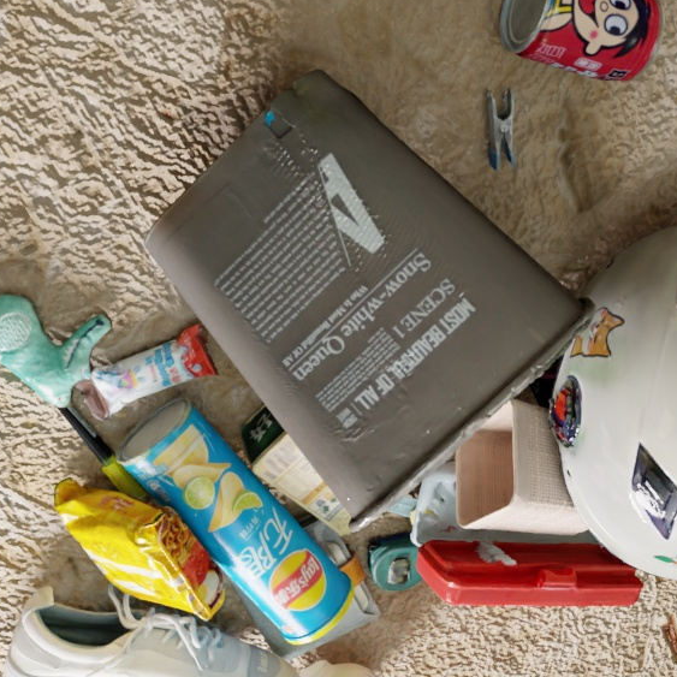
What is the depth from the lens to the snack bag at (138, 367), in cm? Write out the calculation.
Opposite edges: (82, 398), (207, 348)
Actual size across the view ≈ 9.8 cm
Apparent size = √((207 - 82)² + (398 - 348)²) = 135 px
Focal length ≈ 1100 px
Depth = focal length × actual size / apparent size = 1100 × 9.8 / 135 = 79.9 cm
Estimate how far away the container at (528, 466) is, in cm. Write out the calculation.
Opposite edges: (518, 399), (518, 532)
Actual size across the view ≈ 10.7 cm
Apparent size = 532 - 399 = 133 px
Depth = focal length × actual size / apparent size = 1100 × 10.7 / 133 = 88.5 cm
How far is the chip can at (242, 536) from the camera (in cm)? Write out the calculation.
Opposite edges: (141, 423), (348, 631)
Actual size across the view ≈ 22.7 cm
Apparent size = √((348 - 141)² + (631 - 423)²) = 293 px
Depth = focal length × actual size / apparent size = 1100 × 22.7 / 293 = 85.2 cm
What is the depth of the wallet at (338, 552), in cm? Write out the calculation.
Opposite edges: (253, 623), (356, 560)
Actual size across the view ≈ 10.4 cm
Apparent size = √((356 - 253)² + (623 - 560)²) = 121 px
Depth = focal length × actual size / apparent size = 1100 × 10.4 / 121 = 94.5 cm
